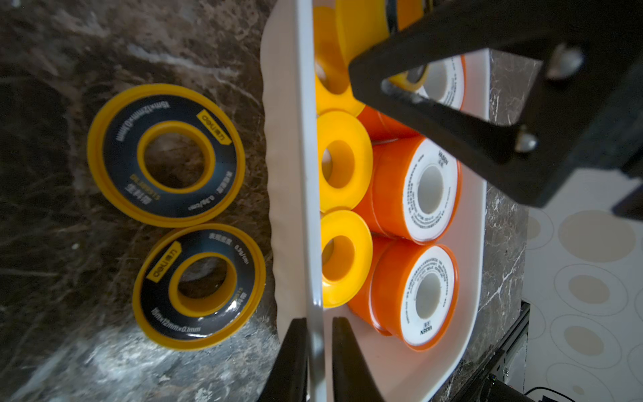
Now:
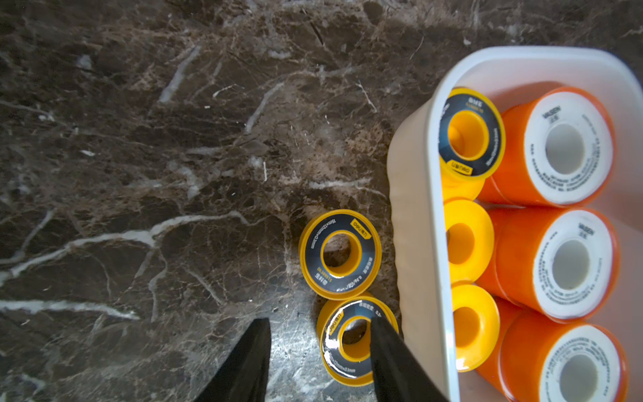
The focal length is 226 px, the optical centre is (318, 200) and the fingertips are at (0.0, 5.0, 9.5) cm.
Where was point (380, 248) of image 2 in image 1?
[244, 162]
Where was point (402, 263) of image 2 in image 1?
[274, 185]
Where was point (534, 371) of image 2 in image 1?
[398, 293]
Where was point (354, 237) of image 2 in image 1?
[202, 137]
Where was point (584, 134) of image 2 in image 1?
[448, 69]
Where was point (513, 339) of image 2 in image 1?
[383, 266]
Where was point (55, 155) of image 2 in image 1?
out of view
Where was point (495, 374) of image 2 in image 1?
[366, 305]
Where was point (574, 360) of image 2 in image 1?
[427, 278]
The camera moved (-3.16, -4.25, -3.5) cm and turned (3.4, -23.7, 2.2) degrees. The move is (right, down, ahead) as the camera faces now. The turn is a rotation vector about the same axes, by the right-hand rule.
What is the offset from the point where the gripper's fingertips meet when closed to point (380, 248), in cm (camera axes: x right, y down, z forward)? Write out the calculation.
In image 1: (244, 162)
Lens distortion: small
With the camera's turn undone = (244, 162) rotated by (-3.4, 23.7, -2.2) degrees = (339, 178)
Disparity in y = 178 - 248 = -70 px
Pixels from centre = 178 - 200 = -22 px
Depth = (focal length * move down - pixels from centre * move ahead) / disparity = (226 * (-4.25) - (-22) * (-3.5)) / (-70) = (-960.5 - 77) / (-70) = -1037.5 / (-70) = 14.8 cm
Right of the camera ≈ 4.1 cm
Down from the camera ≈ 3.0 cm
Offset = (right, down, depth) - fingertips = (4.1, 3.0, 14.8) - (0.0, 5.0, 9.5) = (4.1, -2.0, 5.3) cm
Between the fingers? no
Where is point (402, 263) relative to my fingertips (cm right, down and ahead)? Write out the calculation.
In image 1: (274, 185)
Lens distortion: small
With the camera's turn undone = (274, 185) rotated by (-3.4, 23.7, -2.2) degrees = (369, 198)
Disparity in y = 198 - 263 = -65 px
Pixels from centre = 198 - 200 = -2 px
Depth = (focal length * move down - pixels from centre * move ahead) / disparity = (226 * (-4.25) - (-2) * (-3.5)) / (-65) = (-960.5 - 7) / (-65) = -967.5 / (-65) = 14.9 cm
Right of the camera ≈ 5.5 cm
Down from the camera ≈ 3.9 cm
Offset = (right, down, depth) - fingertips = (5.5, 3.9, 14.9) - (0.0, 5.0, 9.5) = (5.5, -1.1, 5.4) cm
Between the fingers? no
